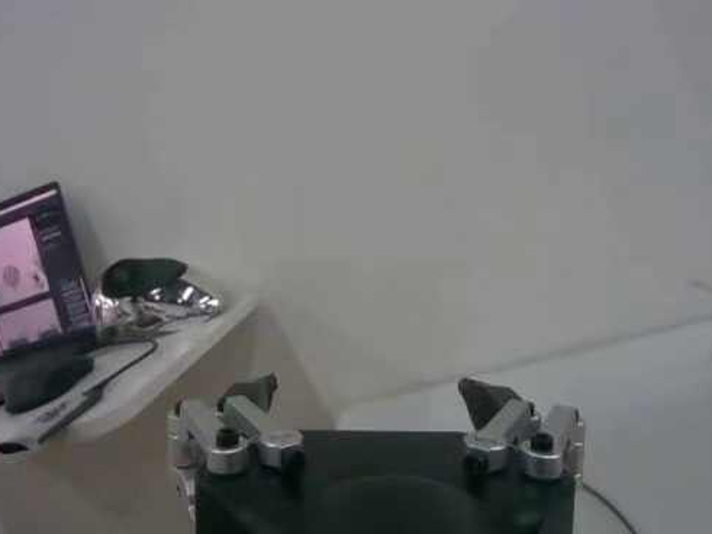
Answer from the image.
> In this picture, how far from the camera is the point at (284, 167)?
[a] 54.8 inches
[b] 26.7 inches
b
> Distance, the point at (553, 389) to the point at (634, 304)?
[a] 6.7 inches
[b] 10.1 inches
a
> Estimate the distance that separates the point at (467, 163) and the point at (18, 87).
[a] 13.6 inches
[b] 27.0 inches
b
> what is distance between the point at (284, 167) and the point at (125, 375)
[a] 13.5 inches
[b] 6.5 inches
a
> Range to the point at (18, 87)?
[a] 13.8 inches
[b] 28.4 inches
b
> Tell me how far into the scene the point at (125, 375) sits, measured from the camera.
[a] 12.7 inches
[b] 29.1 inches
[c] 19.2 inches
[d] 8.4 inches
c
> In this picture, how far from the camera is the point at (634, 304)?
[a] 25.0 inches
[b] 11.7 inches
a
